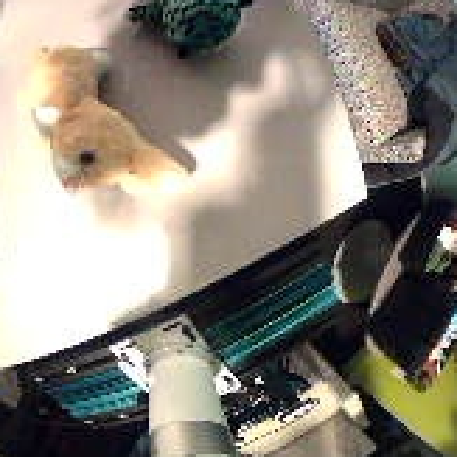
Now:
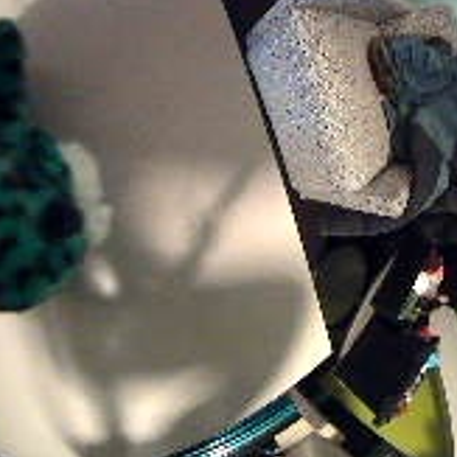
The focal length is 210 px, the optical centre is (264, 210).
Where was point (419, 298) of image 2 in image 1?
[444, 252]
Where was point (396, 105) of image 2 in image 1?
[409, 73]
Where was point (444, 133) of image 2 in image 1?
[453, 92]
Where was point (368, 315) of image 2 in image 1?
[395, 273]
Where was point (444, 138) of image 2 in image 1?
[454, 97]
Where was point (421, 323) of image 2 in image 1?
[449, 276]
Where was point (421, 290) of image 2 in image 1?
[446, 244]
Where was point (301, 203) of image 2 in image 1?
hidden
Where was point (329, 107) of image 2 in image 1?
[353, 74]
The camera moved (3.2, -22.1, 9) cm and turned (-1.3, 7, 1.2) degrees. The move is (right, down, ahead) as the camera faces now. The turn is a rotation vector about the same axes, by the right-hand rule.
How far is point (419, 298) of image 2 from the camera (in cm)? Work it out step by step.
Same point in image 1: (444, 252)
Lens distortion: too large to triangulate
Depth ≈ 71.5 cm
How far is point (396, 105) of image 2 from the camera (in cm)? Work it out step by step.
Same point in image 1: (409, 73)
Lens distortion: too large to triangulate
Depth ≈ 69.5 cm
